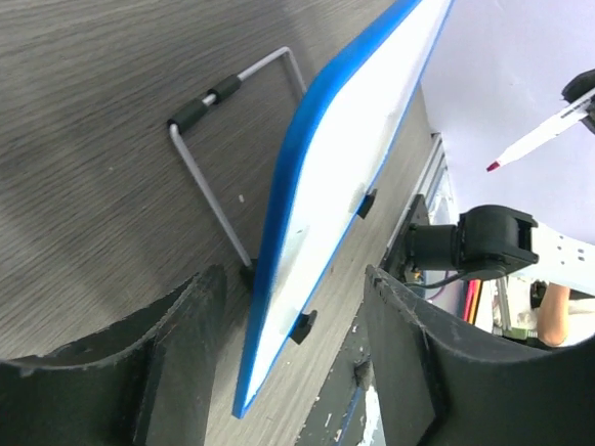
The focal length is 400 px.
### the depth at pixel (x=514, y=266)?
471 mm

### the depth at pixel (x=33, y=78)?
169 mm

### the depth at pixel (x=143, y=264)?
210 mm

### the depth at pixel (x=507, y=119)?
697 mm

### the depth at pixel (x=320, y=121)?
92 mm

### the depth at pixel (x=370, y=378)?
422 mm

